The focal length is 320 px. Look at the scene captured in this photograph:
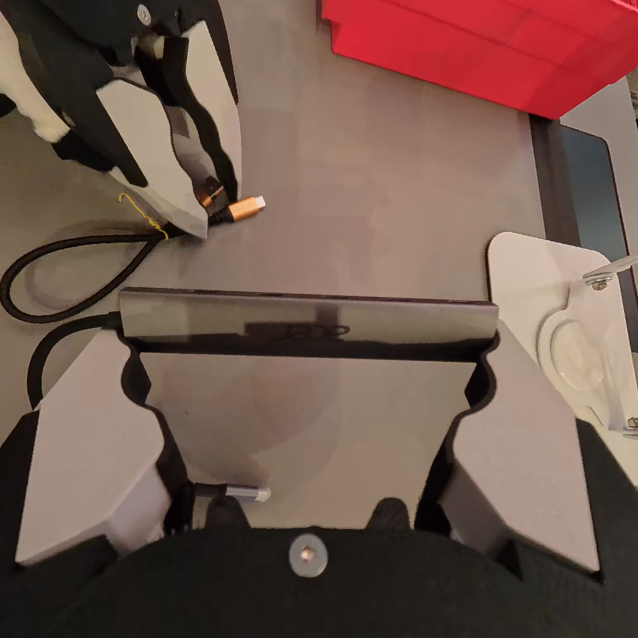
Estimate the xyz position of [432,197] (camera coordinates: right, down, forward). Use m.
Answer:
(0.100, -0.107, 0.298)

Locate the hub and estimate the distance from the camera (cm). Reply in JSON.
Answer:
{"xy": [308, 320], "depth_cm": 10.4}

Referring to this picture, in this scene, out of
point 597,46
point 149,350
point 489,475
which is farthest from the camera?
point 597,46

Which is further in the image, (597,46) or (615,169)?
(615,169)

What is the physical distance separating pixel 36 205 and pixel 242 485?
212mm

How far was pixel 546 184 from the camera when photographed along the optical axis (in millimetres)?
353

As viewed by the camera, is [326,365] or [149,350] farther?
[326,365]

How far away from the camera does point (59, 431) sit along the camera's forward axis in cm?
6.9

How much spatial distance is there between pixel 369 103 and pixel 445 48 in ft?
0.247

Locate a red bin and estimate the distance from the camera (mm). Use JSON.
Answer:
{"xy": [484, 25], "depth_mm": 274}

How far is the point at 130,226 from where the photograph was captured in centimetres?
20.8

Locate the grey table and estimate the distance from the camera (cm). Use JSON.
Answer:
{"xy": [380, 199], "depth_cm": 27.9}

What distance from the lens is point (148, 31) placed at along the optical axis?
0.530 ft

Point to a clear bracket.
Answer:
(571, 349)

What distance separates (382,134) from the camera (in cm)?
29.6

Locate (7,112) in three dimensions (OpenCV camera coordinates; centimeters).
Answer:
(-19.4, -12.7, 19.9)

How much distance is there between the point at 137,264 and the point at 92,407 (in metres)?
0.148

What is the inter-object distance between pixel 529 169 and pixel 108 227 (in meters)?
0.391

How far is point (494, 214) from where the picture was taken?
1.045 ft

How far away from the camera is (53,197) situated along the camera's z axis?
197 millimetres

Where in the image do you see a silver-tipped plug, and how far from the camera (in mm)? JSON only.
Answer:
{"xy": [247, 493], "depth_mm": 187}

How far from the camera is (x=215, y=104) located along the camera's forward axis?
182 millimetres
